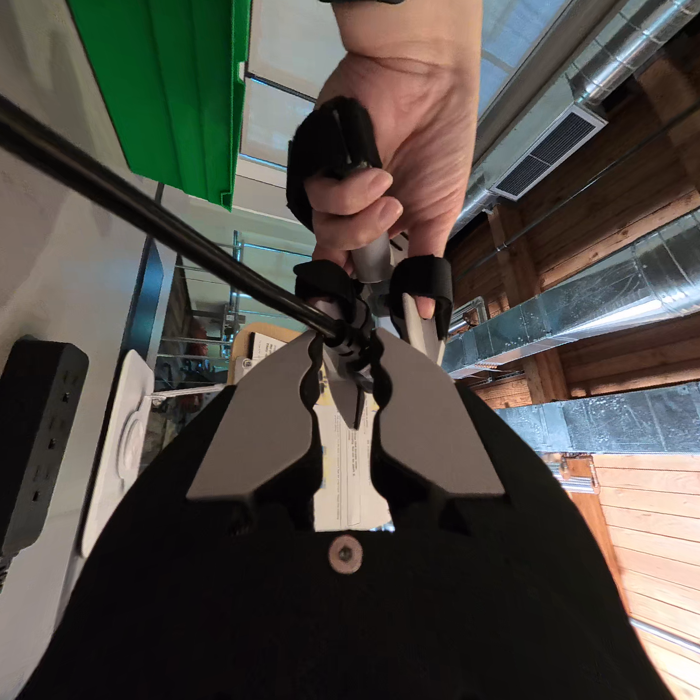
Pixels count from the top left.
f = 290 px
For this image, determine the depth of the spot at pixel x=253, y=448. [centimetres] Tell me briefly.
I'd estimate 7 centimeters.
Depth order question: does the spot at pixel x=174, y=328 come after the spot at pixel x=134, y=365 going away from the camera?
yes
The spot at pixel x=248, y=318: less than 250 centimeters from camera?
no
How much is the distance from the spot at pixel x=9, y=50 to the spot at pixel x=134, y=365? [centimetres] Tell me briefly.
Roughly 31 centimeters in a straight line.
How much farther away does the spot at pixel x=562, y=299 sit than the spot at pixel x=9, y=50? [centimetres] Tell me briefly.
That's about 171 centimeters.
How far does the spot at pixel x=587, y=513 sit from the spot at pixel x=248, y=318? [centimetres] Tell me briefly.
Somewhere around 477 centimeters.
